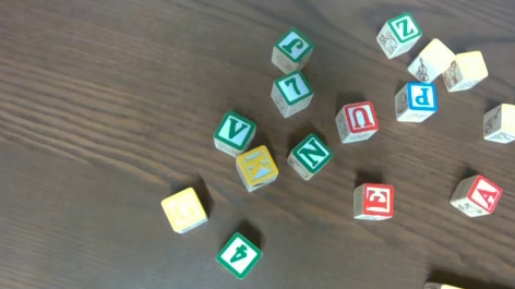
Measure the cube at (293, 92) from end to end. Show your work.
Real size ≈ 3.7 cm
Edge pixels: (275, 102), (309, 85)
Size in the image = √((309 - 275)² + (102 - 85)²) = 38 px
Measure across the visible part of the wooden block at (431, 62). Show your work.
Real size ≈ 3.1 cm
Edge pixels: (420, 52), (442, 72)
Size in the image = √((442 - 420)² + (72 - 52)²) = 30 px
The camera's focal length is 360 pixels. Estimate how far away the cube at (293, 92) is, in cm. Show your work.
Depth = focal length · real size / size in the image = 360 · 3.7 / 38 = 35.1 cm
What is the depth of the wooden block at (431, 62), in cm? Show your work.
Depth = focal length · real size / size in the image = 360 · 3.1 / 30 = 37.2 cm
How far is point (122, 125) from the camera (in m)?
0.346
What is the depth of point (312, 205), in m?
0.352
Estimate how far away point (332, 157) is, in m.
0.332
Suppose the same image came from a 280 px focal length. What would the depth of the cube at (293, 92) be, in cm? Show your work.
Depth = focal length · real size / size in the image = 280 · 3.7 / 38 = 27.3 cm
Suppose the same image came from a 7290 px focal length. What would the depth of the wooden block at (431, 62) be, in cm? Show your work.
Depth = focal length · real size / size in the image = 7290 · 3.1 / 30 = 753.3 cm
